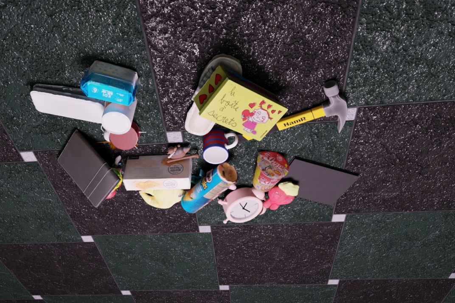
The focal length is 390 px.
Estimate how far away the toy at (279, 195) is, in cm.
129.1
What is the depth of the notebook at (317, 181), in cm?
129.1
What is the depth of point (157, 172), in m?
1.202
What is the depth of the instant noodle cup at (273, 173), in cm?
122.2
